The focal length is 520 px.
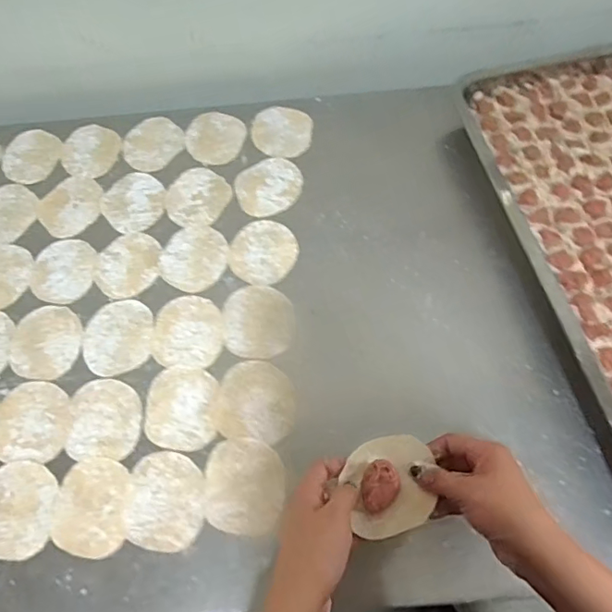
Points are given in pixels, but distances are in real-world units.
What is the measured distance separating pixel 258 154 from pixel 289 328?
0.25 meters

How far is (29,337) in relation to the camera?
567 millimetres

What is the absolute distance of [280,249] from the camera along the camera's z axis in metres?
0.60

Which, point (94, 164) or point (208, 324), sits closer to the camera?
point (208, 324)

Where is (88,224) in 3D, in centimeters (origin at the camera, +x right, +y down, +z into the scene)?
(-26.3, -9.9, 62.7)

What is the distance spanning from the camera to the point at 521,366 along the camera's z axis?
51.7 cm

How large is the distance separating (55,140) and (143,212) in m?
0.18

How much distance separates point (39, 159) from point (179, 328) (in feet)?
1.05

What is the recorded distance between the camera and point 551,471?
477 mm

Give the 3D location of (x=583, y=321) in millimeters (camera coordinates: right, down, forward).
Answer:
(269, 15, 503)

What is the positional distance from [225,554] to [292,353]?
19.8 cm

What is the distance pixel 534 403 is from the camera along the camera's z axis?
1.646 feet

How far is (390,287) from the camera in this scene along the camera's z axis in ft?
1.88

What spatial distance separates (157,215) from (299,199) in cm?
17.2

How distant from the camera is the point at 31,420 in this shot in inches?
20.69

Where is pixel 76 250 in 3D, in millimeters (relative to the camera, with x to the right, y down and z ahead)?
(-270, -66, 611)

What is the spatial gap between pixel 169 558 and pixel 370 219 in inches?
16.06

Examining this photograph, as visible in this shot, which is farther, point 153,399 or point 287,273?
point 287,273

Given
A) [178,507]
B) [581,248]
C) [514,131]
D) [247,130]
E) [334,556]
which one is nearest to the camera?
[334,556]

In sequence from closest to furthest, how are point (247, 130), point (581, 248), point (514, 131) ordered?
point (581, 248) → point (514, 131) → point (247, 130)

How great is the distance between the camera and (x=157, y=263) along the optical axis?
0.60m

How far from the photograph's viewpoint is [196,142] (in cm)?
67.0
